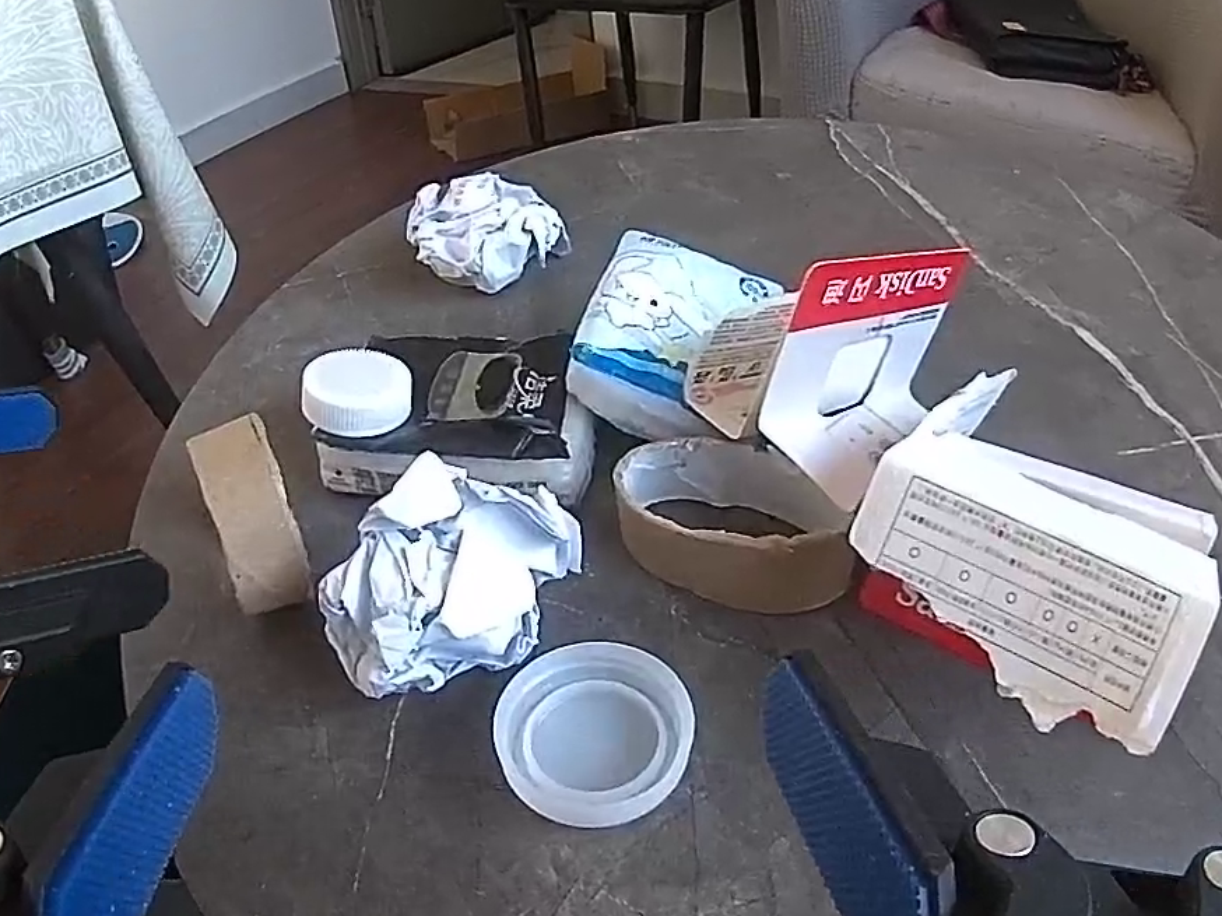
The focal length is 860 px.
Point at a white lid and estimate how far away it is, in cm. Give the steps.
Pixel: (351, 389)
Endpoints: (301, 393), (411, 393)
Span in the image = 411 - 301 = 110 px
Physical span: about 3.0 cm
Depth = focal length * physical span / span in the image = 860 * 3.0 / 110 = 23.5 cm
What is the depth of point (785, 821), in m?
0.15
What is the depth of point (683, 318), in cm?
23.7
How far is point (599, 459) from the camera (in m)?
0.24
